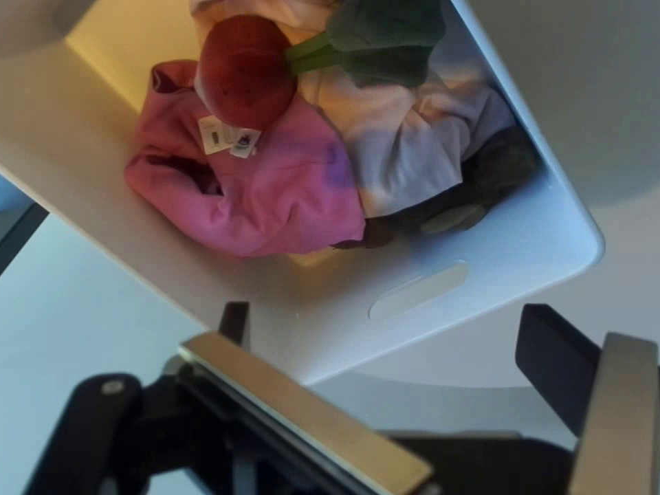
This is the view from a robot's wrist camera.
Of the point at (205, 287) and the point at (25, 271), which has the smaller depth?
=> Pretty sure it's the point at (205, 287).
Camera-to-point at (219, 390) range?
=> Around 102 millimetres.
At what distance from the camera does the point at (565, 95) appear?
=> Roughly 437 millimetres.
